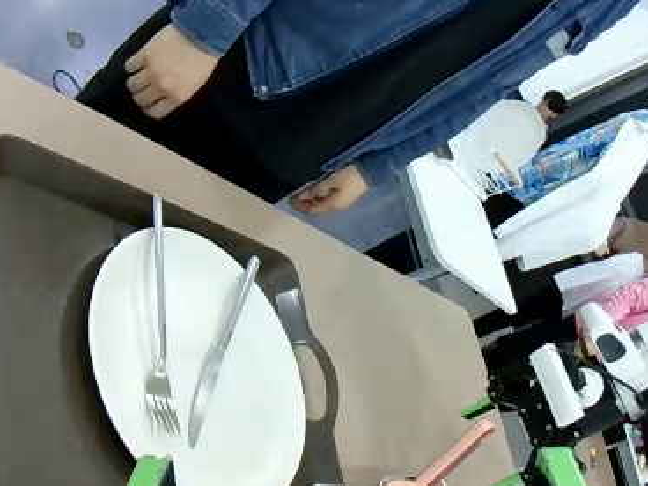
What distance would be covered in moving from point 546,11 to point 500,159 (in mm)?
1599

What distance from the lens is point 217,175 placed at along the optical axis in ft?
2.452

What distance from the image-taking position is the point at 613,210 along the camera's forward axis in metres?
2.073

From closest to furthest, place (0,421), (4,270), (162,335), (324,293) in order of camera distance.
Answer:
(0,421) < (4,270) < (162,335) < (324,293)

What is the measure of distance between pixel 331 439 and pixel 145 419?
0.805 ft

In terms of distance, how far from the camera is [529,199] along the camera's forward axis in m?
2.241

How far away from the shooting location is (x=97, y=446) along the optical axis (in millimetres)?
417

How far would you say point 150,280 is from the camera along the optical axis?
0.517 m

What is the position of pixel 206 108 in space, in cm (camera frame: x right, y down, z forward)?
(-13.7, -15.8, 73.2)

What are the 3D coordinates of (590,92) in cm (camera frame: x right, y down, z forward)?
(205.2, -119.7, 459.6)

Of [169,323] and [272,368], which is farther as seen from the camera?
[272,368]

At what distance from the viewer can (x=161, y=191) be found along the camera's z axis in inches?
23.95

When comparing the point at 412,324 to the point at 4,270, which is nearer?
the point at 4,270

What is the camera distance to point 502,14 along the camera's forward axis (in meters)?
0.624

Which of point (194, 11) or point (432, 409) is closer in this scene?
point (194, 11)

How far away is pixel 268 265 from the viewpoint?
0.680m

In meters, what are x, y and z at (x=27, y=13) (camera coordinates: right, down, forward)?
(-0.902, -0.710, 1.730)

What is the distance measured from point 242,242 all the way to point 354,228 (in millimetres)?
2455

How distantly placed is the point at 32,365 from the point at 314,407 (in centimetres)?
34.7

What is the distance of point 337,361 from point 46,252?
1.332 ft

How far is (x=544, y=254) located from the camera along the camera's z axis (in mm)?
2193

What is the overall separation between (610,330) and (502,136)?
5.716 feet

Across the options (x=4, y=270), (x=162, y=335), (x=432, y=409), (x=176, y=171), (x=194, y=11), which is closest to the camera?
(x=4, y=270)
